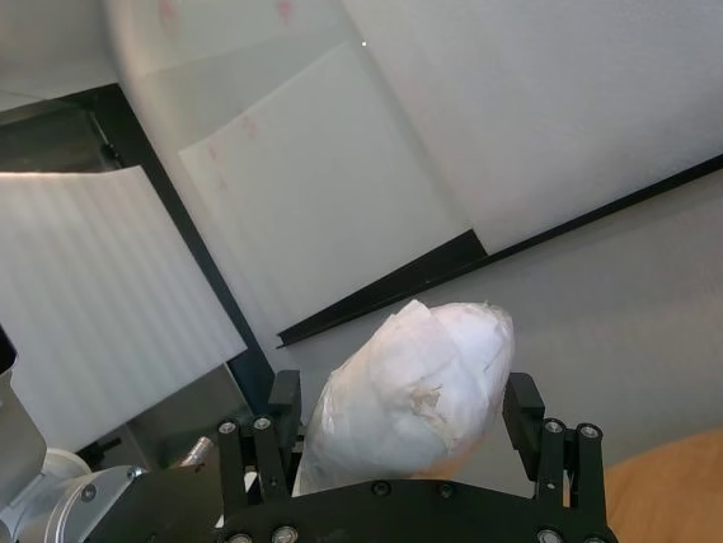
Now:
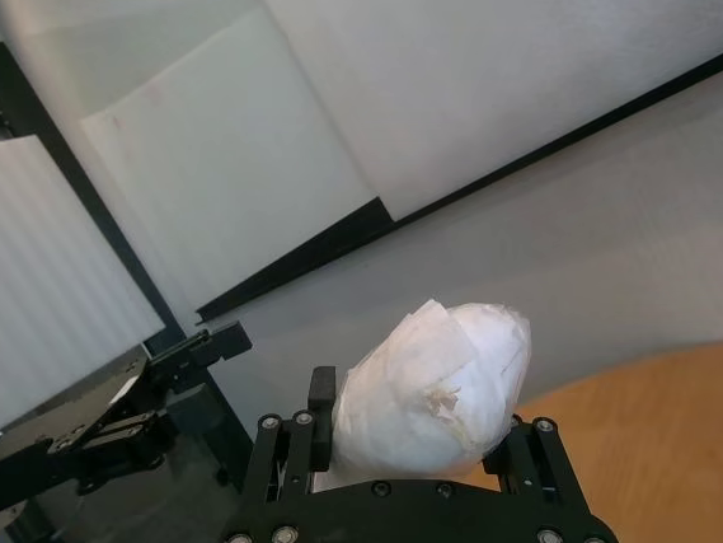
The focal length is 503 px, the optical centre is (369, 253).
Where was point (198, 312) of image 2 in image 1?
[279, 335]
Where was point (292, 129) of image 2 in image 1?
[384, 161]
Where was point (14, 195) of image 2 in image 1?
[119, 220]
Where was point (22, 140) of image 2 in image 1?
[128, 170]
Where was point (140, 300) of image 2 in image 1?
[225, 322]
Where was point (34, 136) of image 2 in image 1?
[139, 167]
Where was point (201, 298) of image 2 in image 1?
[283, 322]
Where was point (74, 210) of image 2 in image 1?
[169, 235]
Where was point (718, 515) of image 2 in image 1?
out of view
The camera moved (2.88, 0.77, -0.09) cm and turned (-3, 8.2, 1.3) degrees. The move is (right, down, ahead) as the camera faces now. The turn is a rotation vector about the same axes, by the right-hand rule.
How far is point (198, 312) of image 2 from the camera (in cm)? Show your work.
Same point in image 1: (279, 335)
Lens distortion: small
Without the rotation = (279, 335) rotated by (3, -8.2, -1.3) degrees = (205, 314)
Parallax in x = 205 - 198 = 7 px, too small to triangulate
Depth by eye ≈ 189.6 cm
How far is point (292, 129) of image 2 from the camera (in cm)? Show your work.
Same point in image 1: (384, 161)
Lens distortion: small
Without the rotation = (384, 161) rotated by (3, -8.2, -1.3) degrees = (309, 133)
Parallax in x = 309 - 292 = 17 px
Pixels from centre = 309 - 369 = -60 px
Depth = (focal length * move right - pixels from centre * move ahead) / parallax = (503 * 2.88 - (-60) * (-0.09)) / 17 = (1448.64 - 5.4) / 17 = 1443.24 / 17 = 84.9 cm
